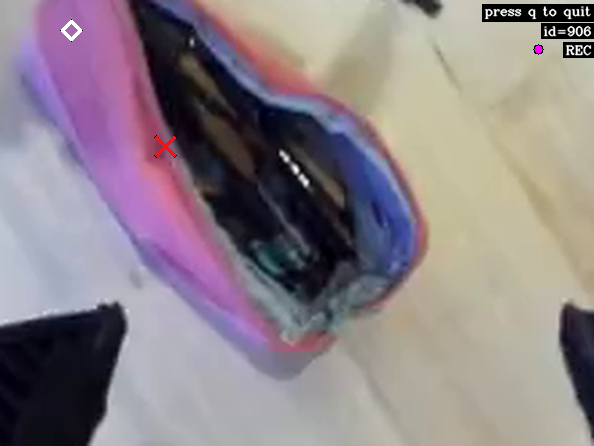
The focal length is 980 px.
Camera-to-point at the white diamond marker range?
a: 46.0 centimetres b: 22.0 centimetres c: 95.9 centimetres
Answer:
a
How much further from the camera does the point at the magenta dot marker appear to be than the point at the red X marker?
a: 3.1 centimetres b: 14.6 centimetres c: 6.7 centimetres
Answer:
b
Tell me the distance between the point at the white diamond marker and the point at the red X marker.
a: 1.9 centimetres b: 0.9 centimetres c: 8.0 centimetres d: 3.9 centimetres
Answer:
c
